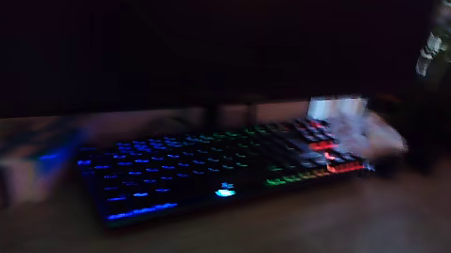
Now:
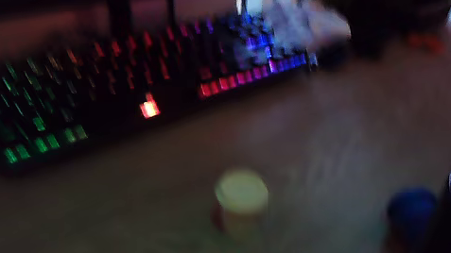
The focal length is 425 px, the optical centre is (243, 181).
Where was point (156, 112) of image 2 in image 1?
[231, 193]
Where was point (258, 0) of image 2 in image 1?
[326, 112]
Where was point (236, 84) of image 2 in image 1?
[299, 179]
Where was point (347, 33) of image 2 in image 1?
[402, 147]
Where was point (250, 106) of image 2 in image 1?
[307, 199]
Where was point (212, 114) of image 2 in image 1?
[273, 202]
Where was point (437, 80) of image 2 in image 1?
out of view
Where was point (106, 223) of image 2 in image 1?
out of view
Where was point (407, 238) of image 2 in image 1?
out of view
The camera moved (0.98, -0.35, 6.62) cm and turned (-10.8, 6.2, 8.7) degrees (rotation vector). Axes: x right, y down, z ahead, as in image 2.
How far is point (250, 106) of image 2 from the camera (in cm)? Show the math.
Same point in image 1: (307, 199)
Lens distortion: small
Corrected for the turn = (307, 199) rotated by (10.8, -6.2, -8.7) degrees = (257, 112)
Disparity in x = 257 - 250 = 7 px, too small to triangulate
Estimated depth: about 46.4 cm
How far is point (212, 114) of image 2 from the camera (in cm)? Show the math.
Same point in image 1: (273, 202)
Lens distortion: small
Corrected for the turn = (273, 202) rotated by (10.8, -6.2, -8.7) degrees = (224, 120)
Disparity in x = 224 - 212 = 12 px
Pixels from centre = 224 - 243 = -19 px
Depth = (focal length * move right - pixels from centre * move ahead) / disparity = (425 * 0.98 - (-19) * 6.62) / 12 = (416.5 - (-125.78)) / 12 = 542.28 / 12 = 45.2 cm
